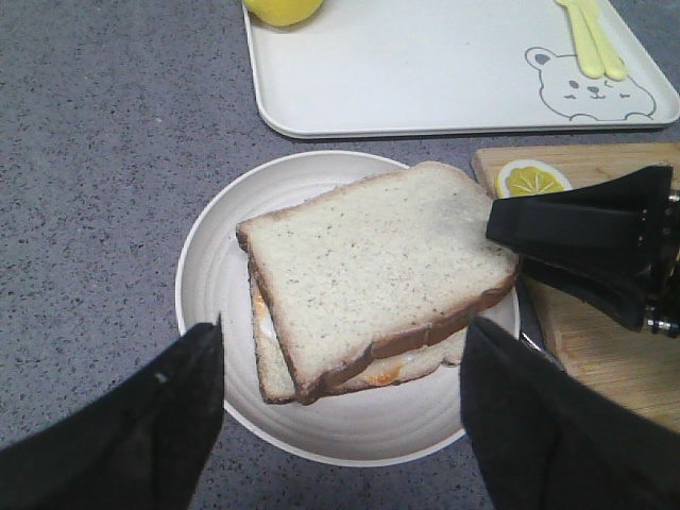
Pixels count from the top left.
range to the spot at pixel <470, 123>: 42.8 cm.
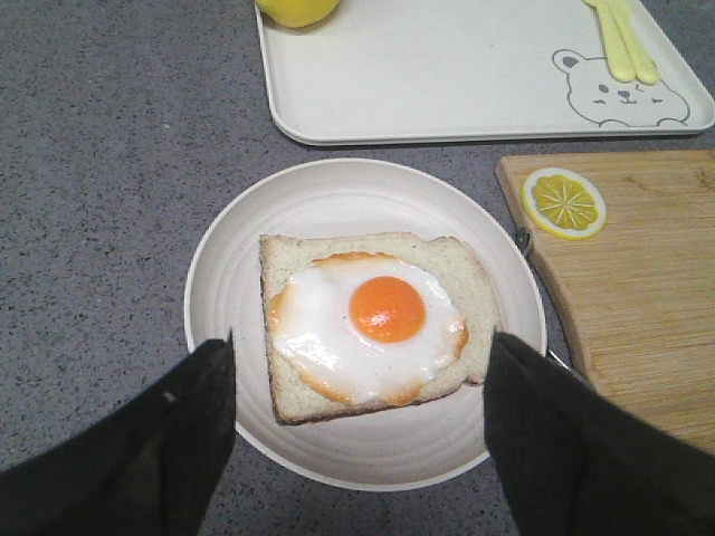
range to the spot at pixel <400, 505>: 27.4 cm.
